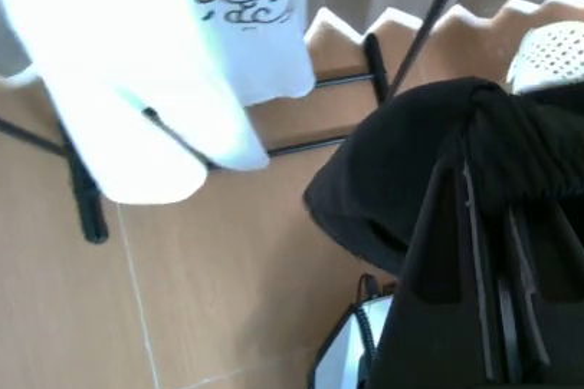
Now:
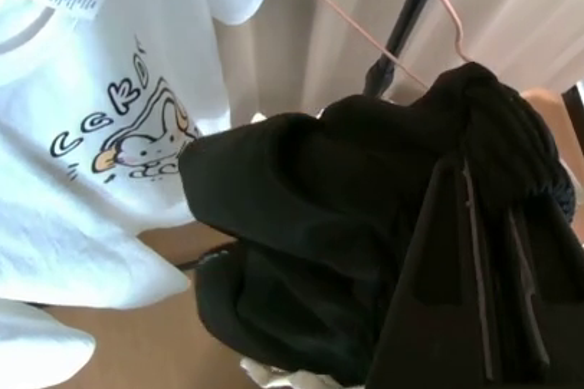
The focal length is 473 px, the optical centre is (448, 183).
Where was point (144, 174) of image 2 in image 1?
[239, 18]
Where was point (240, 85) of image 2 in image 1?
out of view
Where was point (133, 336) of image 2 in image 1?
[206, 220]
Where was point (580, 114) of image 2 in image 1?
out of view
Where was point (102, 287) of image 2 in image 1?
[207, 120]
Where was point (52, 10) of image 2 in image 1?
out of view
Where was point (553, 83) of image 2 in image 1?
out of view
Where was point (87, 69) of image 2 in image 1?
out of view
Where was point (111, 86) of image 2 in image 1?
out of view
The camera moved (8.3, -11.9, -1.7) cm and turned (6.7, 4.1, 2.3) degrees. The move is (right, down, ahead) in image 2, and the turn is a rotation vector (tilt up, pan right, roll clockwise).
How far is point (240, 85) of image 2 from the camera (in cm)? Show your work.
Match in image 1: out of view, so can't triangulate
Depth by eye ~ 108.6 cm
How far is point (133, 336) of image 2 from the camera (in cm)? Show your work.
Match in image 1: (206, 220)
Lens distortion: too large to triangulate
Depth by eye ~ 113.5 cm
